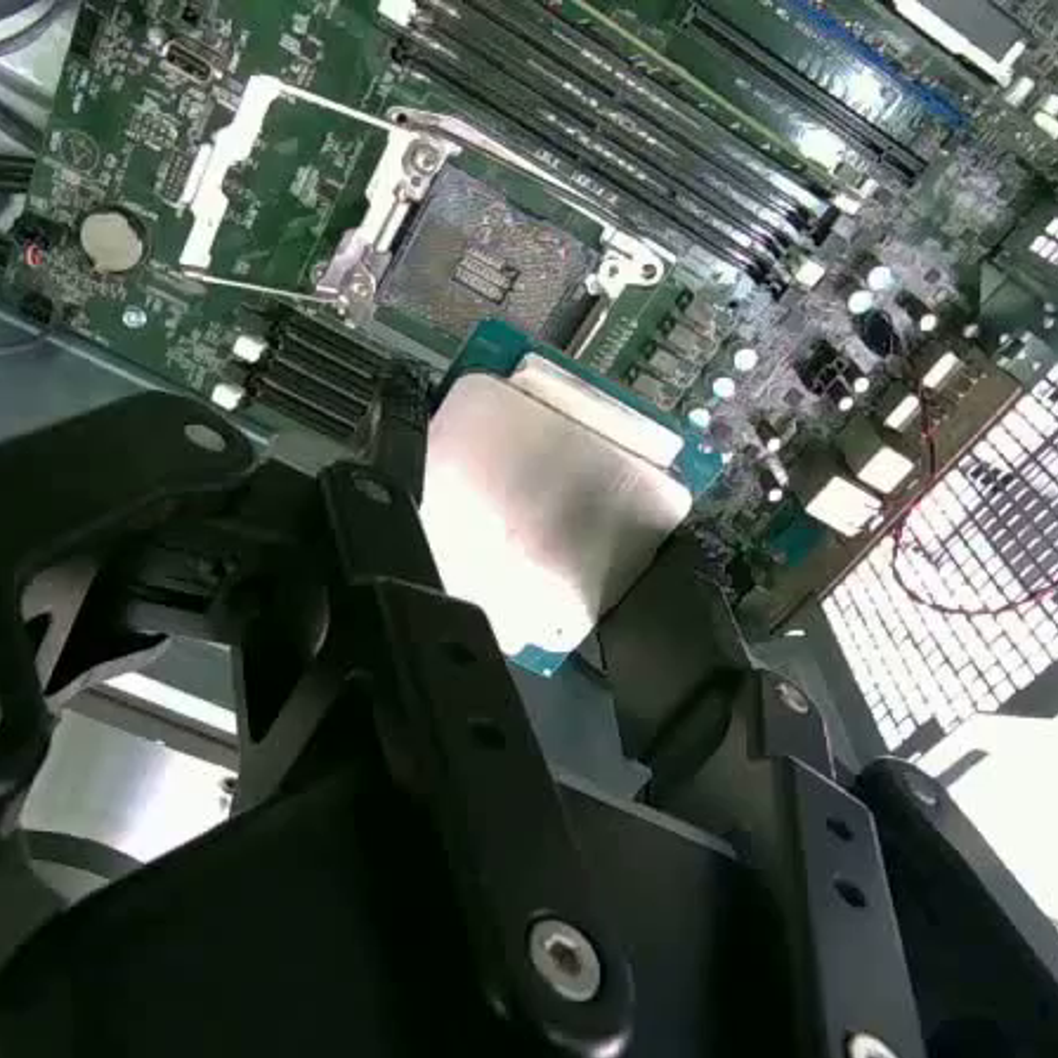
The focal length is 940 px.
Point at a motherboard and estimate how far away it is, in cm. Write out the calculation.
Position in the image: (742, 206)
Opposite edges: (20, 296), (981, 296)
Apparent size = 981 − 20 = 961 px
True size ≈ 32.7 cm
Depth = focal length × true size ÷ apparent size = 940 × 32.7 ÷ 961 = 32.0 cm
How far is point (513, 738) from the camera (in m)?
0.079
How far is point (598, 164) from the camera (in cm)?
29.2
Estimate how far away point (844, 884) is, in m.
0.084
